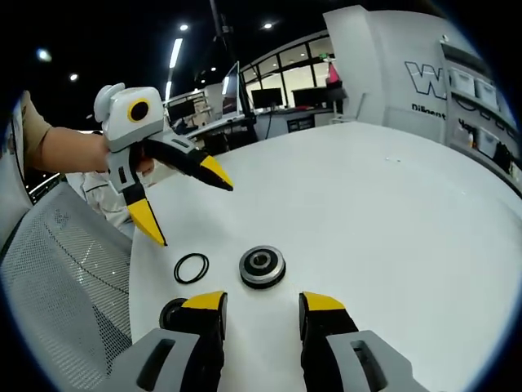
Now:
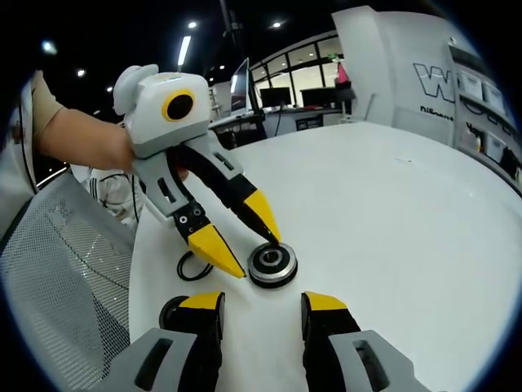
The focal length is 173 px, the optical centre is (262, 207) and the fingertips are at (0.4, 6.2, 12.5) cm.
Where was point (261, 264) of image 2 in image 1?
[251, 266]
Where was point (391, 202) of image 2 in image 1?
[379, 203]
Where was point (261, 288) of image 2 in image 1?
[253, 289]
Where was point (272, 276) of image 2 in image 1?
[262, 277]
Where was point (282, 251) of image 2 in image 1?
[271, 254]
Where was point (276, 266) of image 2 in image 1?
[265, 268]
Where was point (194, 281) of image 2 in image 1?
[190, 284]
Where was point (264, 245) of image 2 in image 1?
[254, 249]
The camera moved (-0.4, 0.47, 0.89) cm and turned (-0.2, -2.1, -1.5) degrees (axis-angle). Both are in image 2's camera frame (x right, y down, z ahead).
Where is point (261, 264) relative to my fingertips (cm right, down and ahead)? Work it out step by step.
In image 1: (251, 266)
Lens distortion: small
Corrected for the turn = (251, 266) rotated by (0.2, 2.1, 1.5) degrees = (256, 265)
Parallax in x = 256 - 261 = -5 px, too small to triangulate
Depth by eye ~ 13.7 cm
Right of the camera = (x - centre x) * depth / focal length = (261 - 262) * 13.7 / 173 = -0.1 cm
Down from the camera = (y - centre y) * depth / focal length = (264 - 207) * 13.7 / 173 = 4.5 cm
Offset = (right, down, depth) - fingertips = (-0.1, 4.5, 13.7) - (0.4, 6.2, 12.5) = (-0.5, -1.7, 1.2) cm
Would the fingertips close on that exact spot? maybe
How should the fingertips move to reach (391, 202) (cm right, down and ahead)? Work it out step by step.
In image 1: (379, 203)
Lens distortion: too large to triangulate
Depth by eye ~ 19.6 cm
Right of the camera ~ 18.2 cm
Down from the camera ~ -0.7 cm
Offset = (right, down, depth) - fingertips = (18.2, -0.7, 19.6) - (0.4, 6.2, 12.5) = (17.8, -6.9, 7.1) cm
Would the fingertips close on that exact spot? no
